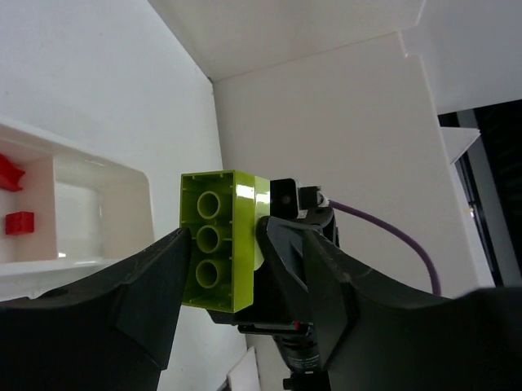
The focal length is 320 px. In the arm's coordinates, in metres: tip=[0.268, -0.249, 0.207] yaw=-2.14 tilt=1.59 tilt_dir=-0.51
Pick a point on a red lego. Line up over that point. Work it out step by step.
Red lego: pixel (20, 221)
Going straight down, the gripper lands at: (230, 238)
Offset right in the picture ~ 0.010 m, ignoring height (the point only appears left of the landing spot because of the viewpoint)
Offset up in the picture ~ 0.061 m
Picture right, in the arm's axes = (cos(yaw), sin(yaw)) = (cos(-2.14), sin(-2.14)) = (-0.539, -0.842)
Picture up, in the arm's axes = (-sin(yaw), cos(yaw)) = (0.842, -0.539)
Move = offset right * picture right + offset up * picture up = 0.010 * (-0.539, -0.842) + 0.061 * (0.842, -0.539) = (0.046, -0.041) m
Goal = tip + move = (0.268, -0.249) + (0.046, -0.041) = (0.314, -0.290) m
Distance to move = sqrt(0.046**2 + (-0.041)**2) = 0.062 m
Lined up already (within 0.02 m)? 0.062 >= 0.02, so no
